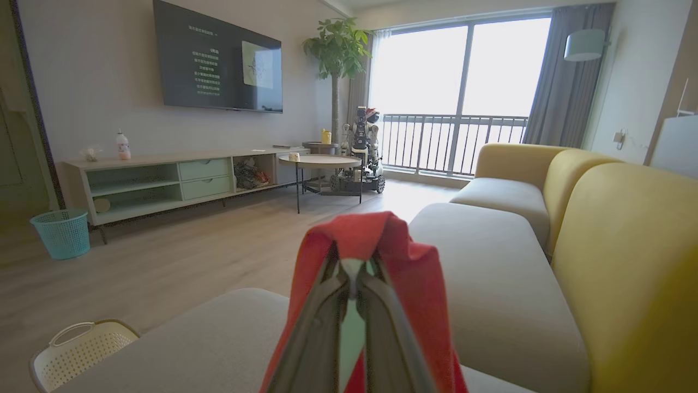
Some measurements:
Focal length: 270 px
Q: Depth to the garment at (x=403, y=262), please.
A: 0.10m.
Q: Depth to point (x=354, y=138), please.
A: 2.92m.
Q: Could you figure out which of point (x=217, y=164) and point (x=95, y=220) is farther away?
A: Point (x=217, y=164).
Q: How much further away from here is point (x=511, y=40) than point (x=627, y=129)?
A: 1.32m.
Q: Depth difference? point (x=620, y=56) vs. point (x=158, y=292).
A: 0.78m.
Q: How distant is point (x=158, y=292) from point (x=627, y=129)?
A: 2.75m.
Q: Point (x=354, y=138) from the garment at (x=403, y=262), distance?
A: 2.89m.
